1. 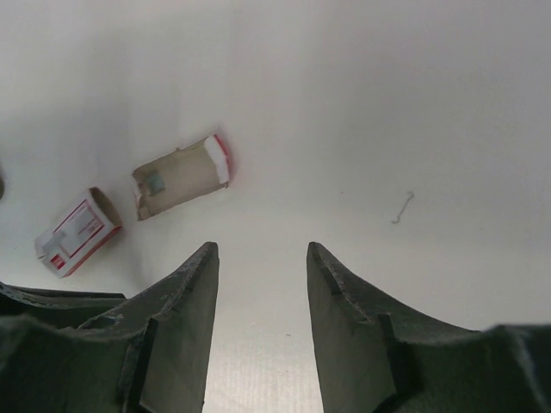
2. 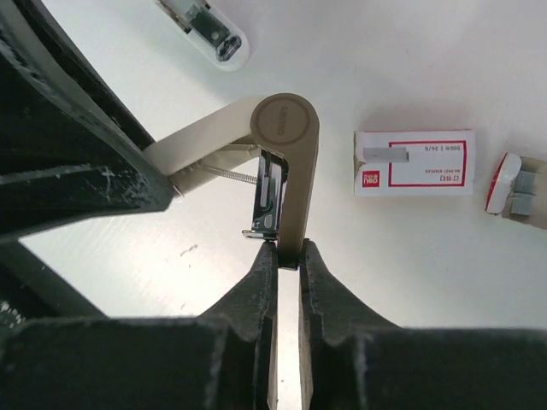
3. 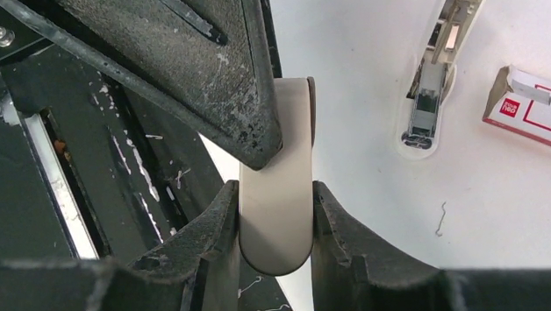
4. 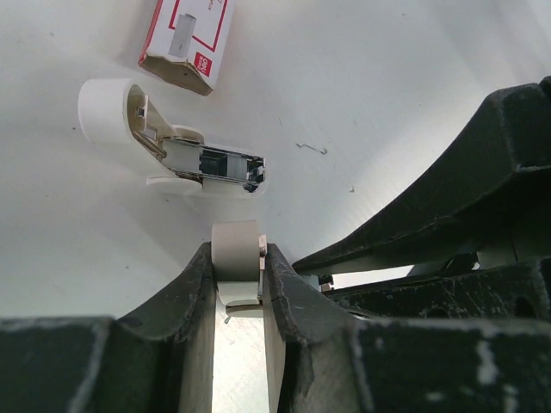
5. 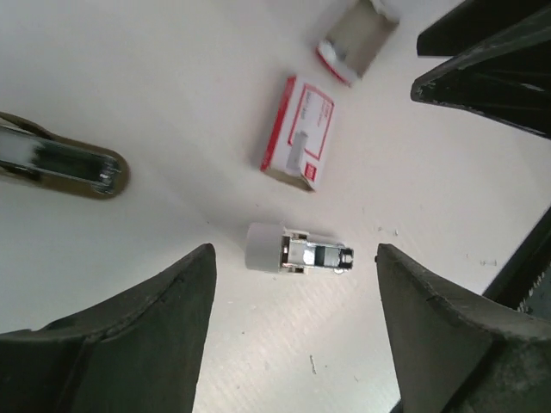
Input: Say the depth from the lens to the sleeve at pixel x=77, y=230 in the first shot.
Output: 273mm
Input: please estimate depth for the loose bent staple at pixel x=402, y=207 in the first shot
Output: 216mm
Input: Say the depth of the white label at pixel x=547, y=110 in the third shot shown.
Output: 228mm
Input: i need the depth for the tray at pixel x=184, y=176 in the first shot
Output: 261mm
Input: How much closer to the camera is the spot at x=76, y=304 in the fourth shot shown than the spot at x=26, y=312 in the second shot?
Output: 114mm
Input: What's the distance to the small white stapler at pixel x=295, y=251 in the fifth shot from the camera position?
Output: 222mm
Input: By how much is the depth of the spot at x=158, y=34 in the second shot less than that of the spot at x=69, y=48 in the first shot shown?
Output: 61mm
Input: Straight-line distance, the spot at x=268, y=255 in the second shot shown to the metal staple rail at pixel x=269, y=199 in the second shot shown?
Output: 24mm
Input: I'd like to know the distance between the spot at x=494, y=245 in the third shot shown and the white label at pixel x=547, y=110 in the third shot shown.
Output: 90mm
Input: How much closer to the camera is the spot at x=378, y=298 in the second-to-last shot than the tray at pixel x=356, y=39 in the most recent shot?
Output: 141mm
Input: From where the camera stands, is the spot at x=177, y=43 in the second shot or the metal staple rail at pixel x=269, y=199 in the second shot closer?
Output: The metal staple rail at pixel x=269, y=199 in the second shot
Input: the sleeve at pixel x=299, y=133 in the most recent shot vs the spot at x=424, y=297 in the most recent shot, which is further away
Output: The sleeve at pixel x=299, y=133 in the most recent shot
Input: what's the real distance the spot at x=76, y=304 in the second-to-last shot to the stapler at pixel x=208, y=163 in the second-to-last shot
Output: 87mm
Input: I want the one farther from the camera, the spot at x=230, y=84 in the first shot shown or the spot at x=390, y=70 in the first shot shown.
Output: The spot at x=230, y=84 in the first shot shown
